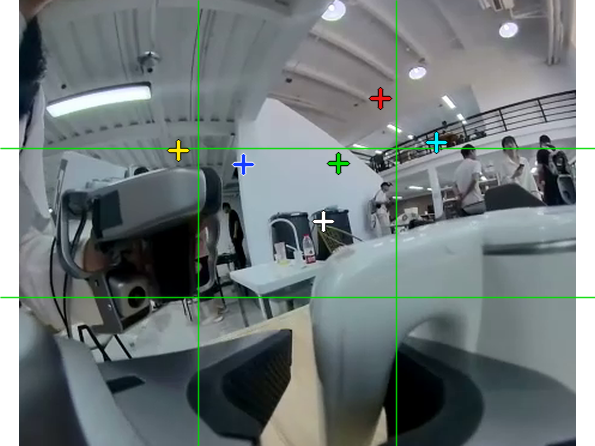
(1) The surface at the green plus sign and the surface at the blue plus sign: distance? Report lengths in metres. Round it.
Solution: About 2.4 metres.
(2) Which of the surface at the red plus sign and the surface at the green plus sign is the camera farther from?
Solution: The surface at the red plus sign.
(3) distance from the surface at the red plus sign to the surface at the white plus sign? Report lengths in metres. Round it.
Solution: About 6.3 metres.
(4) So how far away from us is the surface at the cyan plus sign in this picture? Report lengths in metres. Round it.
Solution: About 4.9 metres.
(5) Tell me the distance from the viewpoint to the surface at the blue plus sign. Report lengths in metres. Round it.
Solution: About 2.4 metres.
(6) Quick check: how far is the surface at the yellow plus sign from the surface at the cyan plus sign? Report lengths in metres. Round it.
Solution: About 7.2 metres.
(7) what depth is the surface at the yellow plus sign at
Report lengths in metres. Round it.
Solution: About 3.3 metres.
